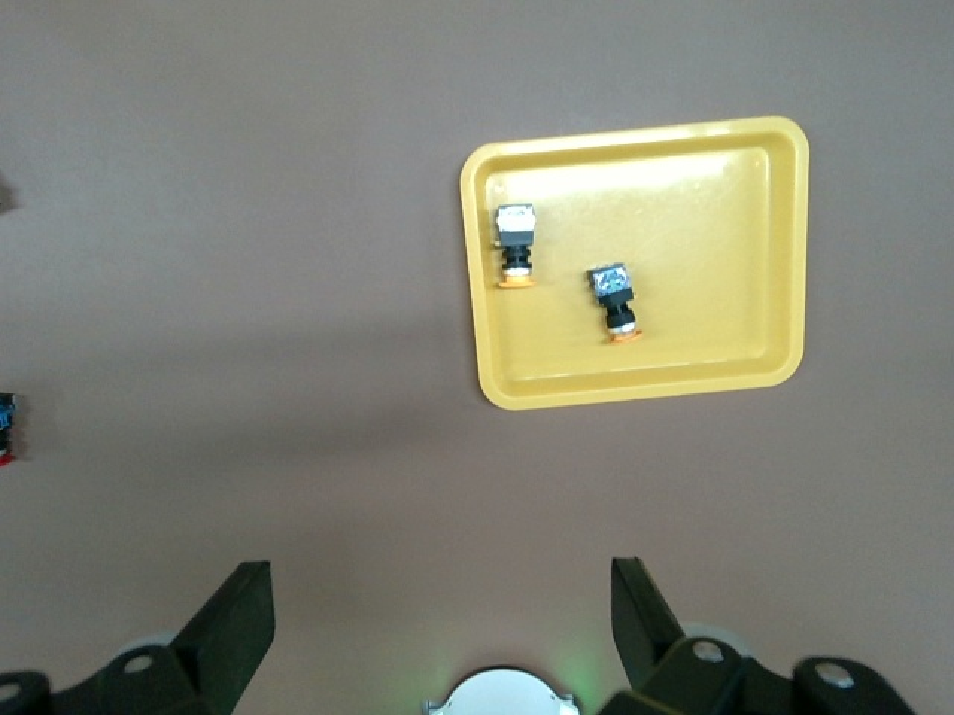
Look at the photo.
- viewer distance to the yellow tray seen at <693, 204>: 58 cm.
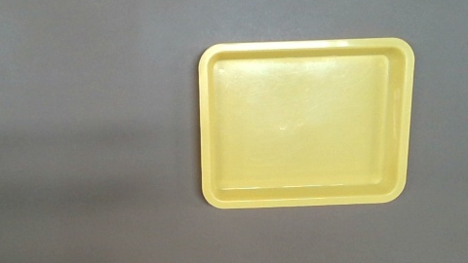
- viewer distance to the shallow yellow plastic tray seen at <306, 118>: 62 cm.
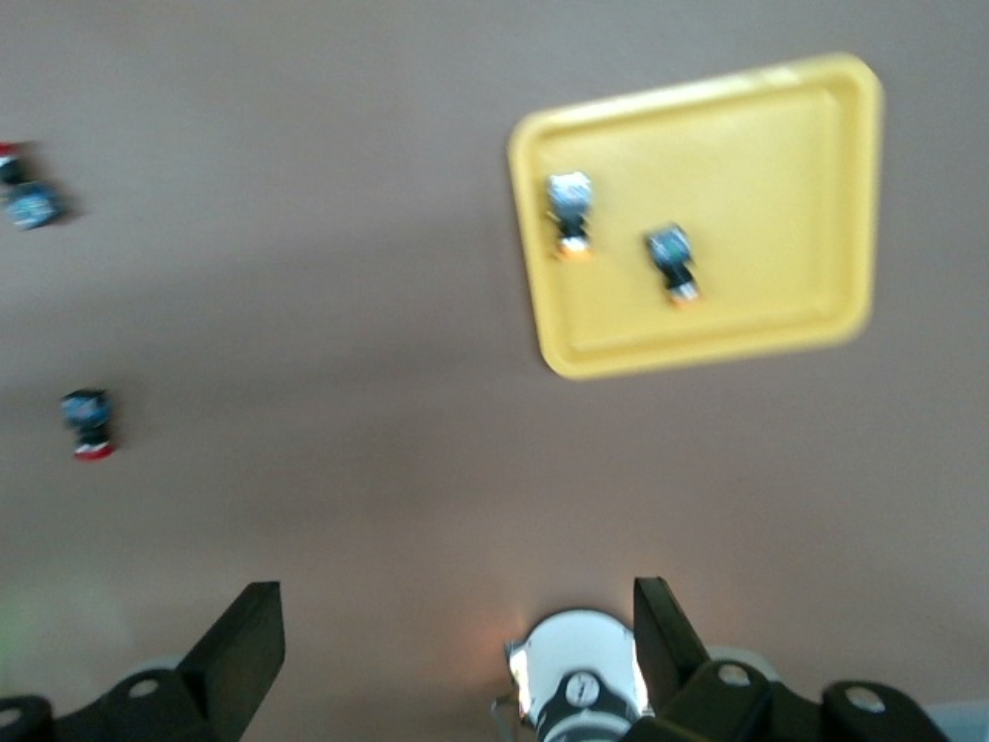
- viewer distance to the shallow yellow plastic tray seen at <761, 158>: 58 cm.
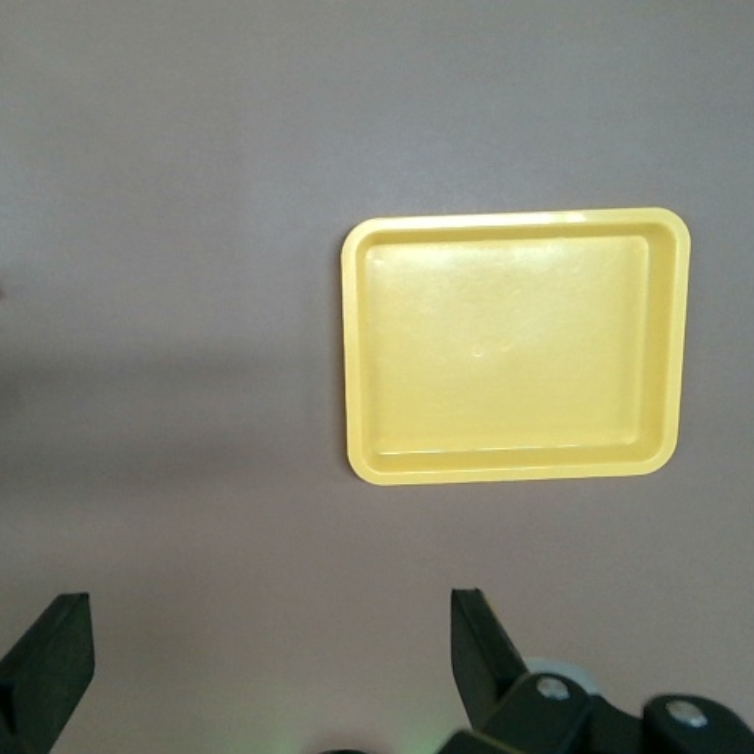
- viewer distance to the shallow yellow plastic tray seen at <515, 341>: 62 cm.
